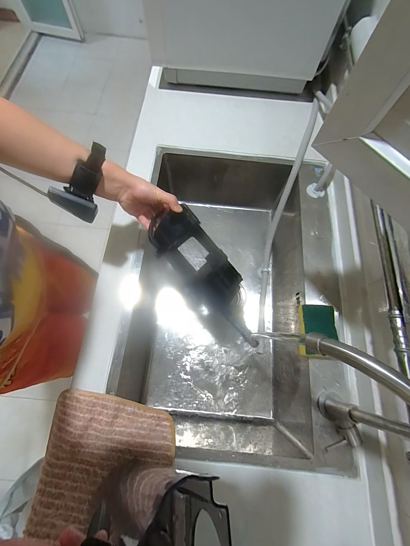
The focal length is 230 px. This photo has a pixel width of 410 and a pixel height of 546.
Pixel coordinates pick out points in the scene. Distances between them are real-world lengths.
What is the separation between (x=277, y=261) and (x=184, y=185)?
1.173 ft

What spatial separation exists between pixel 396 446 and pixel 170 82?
3.105 feet

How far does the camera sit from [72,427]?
39.3 centimetres

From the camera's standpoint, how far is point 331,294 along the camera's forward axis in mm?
494

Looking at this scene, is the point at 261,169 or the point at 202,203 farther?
the point at 202,203

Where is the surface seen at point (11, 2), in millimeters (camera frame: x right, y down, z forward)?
(-1230, -1722, 1492)

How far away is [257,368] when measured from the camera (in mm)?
613

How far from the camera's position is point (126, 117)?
1.68 meters

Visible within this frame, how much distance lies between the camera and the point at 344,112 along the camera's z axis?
23.0 centimetres

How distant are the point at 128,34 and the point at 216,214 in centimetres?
191.5

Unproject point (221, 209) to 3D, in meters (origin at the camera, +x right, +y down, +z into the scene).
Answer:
(0.053, -0.211, 0.772)

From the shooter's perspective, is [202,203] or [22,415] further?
[22,415]

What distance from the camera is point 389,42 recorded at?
0.18 meters

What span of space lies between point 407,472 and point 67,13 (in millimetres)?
2532

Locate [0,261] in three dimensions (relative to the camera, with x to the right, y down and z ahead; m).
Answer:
(-0.234, -0.013, 0.269)

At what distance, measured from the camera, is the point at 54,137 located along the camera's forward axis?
31.8 cm

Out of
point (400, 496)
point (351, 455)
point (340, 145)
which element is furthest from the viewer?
point (351, 455)

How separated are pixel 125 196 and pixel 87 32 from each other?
2133 mm

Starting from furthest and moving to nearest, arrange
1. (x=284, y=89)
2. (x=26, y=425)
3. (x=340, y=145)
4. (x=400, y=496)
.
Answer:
(x=26, y=425) → (x=284, y=89) → (x=400, y=496) → (x=340, y=145)

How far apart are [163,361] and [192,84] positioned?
30.87 inches

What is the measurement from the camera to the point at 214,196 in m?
0.73

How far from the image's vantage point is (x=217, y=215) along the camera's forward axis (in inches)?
30.08

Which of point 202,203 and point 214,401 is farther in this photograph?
point 202,203
